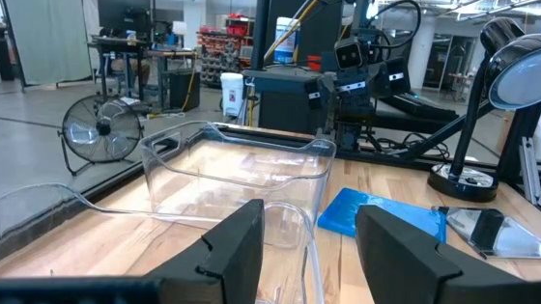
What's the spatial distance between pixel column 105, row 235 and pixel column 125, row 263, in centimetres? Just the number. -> 6.0
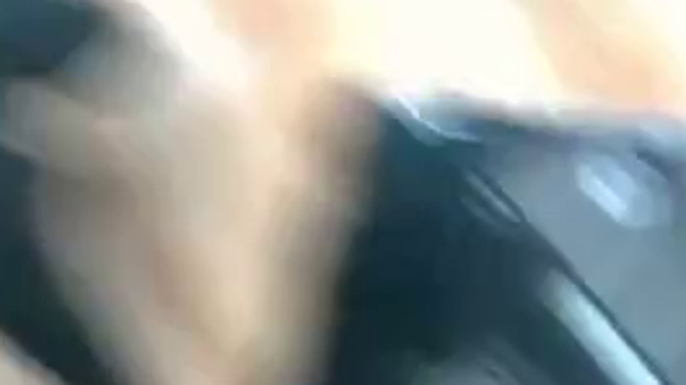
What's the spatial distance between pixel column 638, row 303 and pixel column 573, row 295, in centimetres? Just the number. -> 1.4
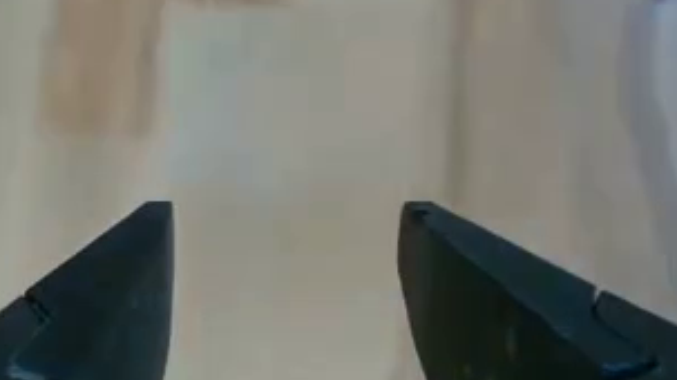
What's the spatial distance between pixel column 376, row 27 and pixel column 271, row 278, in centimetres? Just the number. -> 9.1
